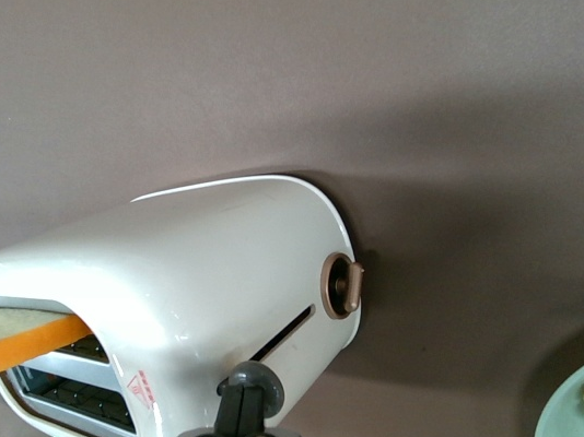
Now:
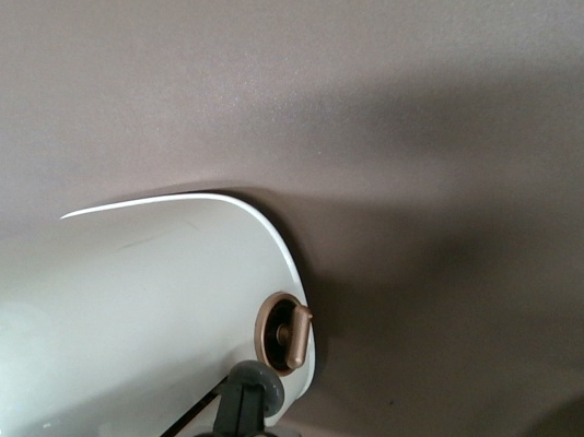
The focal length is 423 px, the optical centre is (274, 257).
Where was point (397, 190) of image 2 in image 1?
[433, 169]
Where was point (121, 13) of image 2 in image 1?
[199, 27]
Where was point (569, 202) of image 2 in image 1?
[570, 175]
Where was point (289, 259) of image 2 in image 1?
[342, 227]
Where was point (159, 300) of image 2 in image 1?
[258, 249]
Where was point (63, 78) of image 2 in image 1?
[138, 80]
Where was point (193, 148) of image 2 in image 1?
[256, 138]
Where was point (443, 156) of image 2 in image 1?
[471, 141]
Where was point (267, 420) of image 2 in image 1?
on the gripper
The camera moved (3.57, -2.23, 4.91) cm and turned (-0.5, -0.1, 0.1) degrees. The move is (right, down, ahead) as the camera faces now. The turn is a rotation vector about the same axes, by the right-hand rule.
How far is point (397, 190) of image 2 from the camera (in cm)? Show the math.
In image 1: (433, 169)
Lens distortion: small
Corrected for the turn = (433, 169) rotated by (0.5, 0.1, -0.1) degrees = (434, 165)
Parallax in x = 434 - 397 = 37 px
Pixels from centre = 434 - 274 = 160 px
Depth = (focal length × move right - pixels from centre × move ahead) / parallax = (423 × 3.57 - 160 × 4.91) / 37 = (1510.11 - 785.6) / 37 = 724.51 / 37 = 19.6 cm
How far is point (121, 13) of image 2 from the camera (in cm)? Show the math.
In image 1: (199, 27)
Lens distortion: small
Corrected for the turn = (199, 27) rotated by (0.5, 0.1, -0.1) degrees = (199, 22)
Parallax in x = 199 - 121 = 78 px
Pixels from centre = 199 - 274 = -75 px
Depth = (focal length × move right - pixels from centre × move ahead) / parallax = (423 × 3.57 - (-75) × 4.91) / 78 = (1510.11 - (-368.25)) / 78 = 1878.36 / 78 = 24.1 cm
